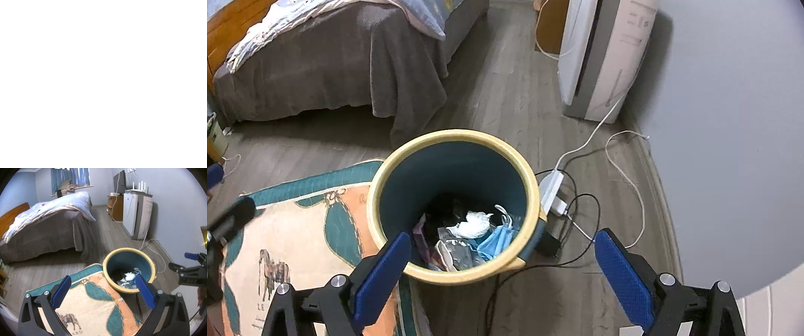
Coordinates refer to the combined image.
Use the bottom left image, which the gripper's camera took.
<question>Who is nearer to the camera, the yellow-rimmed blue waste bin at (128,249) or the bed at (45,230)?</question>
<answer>The yellow-rimmed blue waste bin</answer>
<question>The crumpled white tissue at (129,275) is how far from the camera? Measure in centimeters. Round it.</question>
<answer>Approx. 46 centimeters</answer>
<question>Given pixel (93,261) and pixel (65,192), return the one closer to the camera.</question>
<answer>Pixel (93,261)</answer>
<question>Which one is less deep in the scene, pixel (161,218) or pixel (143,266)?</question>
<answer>Pixel (143,266)</answer>
